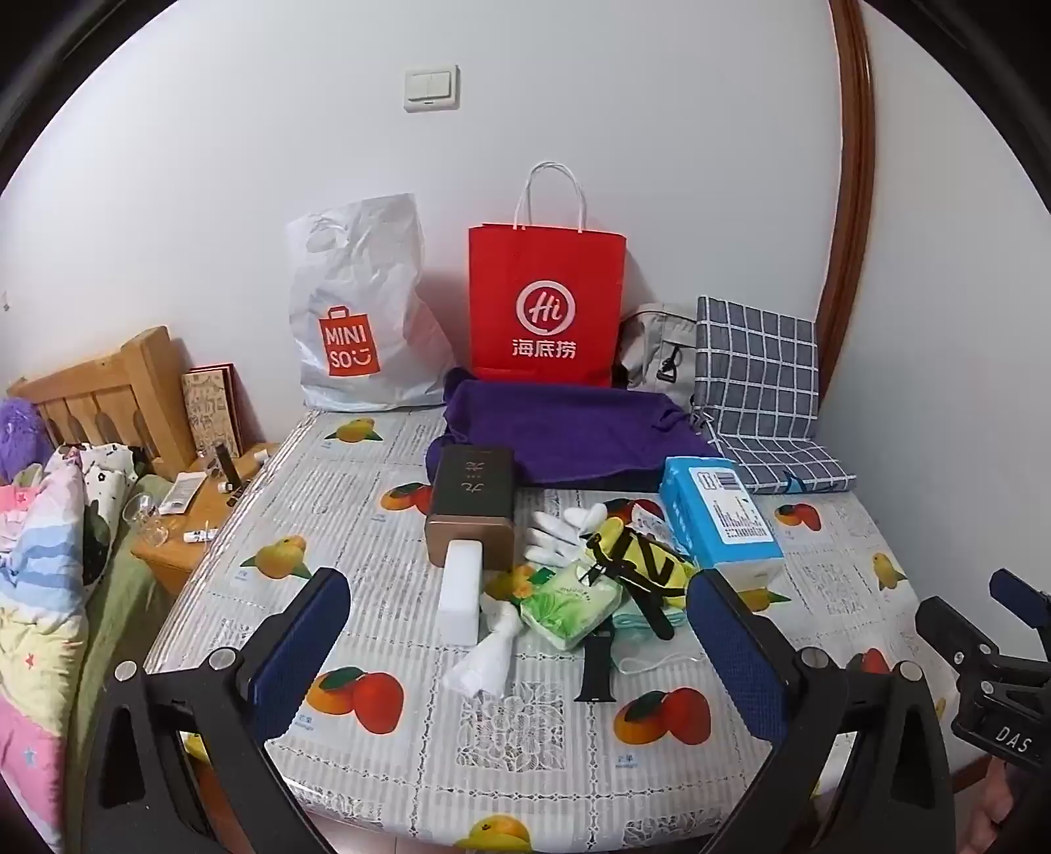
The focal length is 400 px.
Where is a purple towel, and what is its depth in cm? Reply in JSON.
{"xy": [567, 434], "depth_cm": 56.8}
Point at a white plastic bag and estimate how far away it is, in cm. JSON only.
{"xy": [374, 348], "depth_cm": 51.5}
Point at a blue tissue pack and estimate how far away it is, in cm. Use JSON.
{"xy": [713, 517], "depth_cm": 36.5}
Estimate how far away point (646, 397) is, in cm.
62.0
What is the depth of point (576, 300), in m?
0.559
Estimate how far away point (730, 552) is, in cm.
32.9
